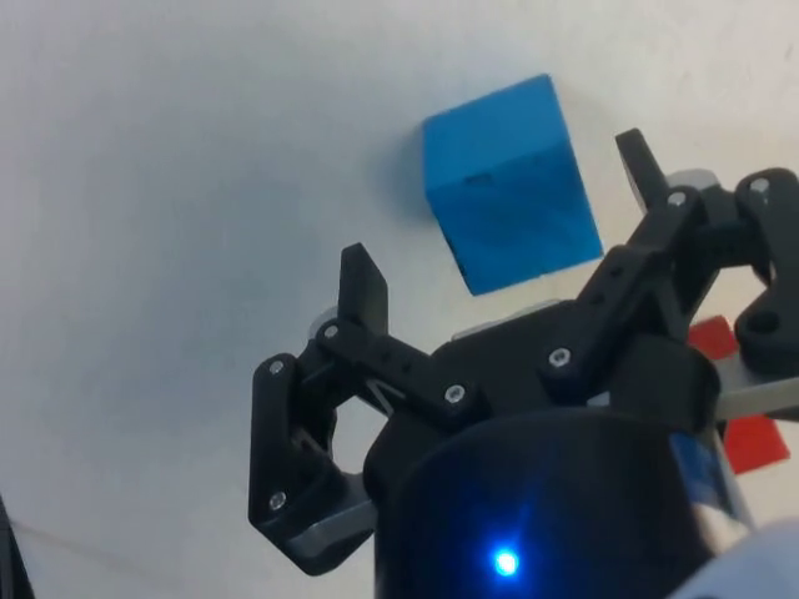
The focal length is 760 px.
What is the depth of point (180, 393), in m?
0.388
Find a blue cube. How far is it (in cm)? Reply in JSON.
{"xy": [503, 184], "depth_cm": 24.3}
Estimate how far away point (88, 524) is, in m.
0.465
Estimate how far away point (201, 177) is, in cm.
30.6
